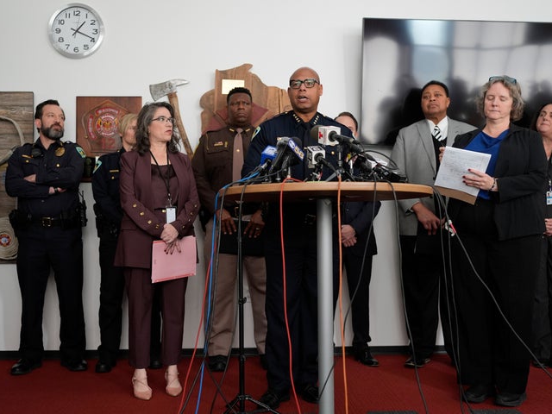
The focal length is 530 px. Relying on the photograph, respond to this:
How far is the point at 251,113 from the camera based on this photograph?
3706mm

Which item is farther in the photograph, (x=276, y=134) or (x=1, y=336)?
(x=1, y=336)

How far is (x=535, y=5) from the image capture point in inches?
158

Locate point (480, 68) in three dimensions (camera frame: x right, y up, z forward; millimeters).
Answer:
(1531, 1035, 3903)

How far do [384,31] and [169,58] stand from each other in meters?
1.60

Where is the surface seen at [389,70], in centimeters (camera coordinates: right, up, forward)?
(84, 101, 386)

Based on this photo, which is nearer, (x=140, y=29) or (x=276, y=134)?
(x=276, y=134)

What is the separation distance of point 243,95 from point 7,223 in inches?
77.2

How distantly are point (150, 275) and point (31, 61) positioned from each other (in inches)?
81.9

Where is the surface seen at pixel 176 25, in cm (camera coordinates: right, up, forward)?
(-74, 135, 394)

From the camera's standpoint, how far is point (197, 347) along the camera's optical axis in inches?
150

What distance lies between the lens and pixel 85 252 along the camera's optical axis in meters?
3.93

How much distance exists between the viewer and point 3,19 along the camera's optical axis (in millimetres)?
3928

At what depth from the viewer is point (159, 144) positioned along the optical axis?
303cm

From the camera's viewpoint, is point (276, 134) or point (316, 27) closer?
point (276, 134)

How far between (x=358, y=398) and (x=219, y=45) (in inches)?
104

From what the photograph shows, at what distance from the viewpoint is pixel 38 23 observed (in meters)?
3.93

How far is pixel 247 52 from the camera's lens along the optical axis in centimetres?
393

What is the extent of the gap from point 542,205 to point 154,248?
6.67 feet

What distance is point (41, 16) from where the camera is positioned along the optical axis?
154 inches

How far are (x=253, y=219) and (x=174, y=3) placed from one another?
198cm
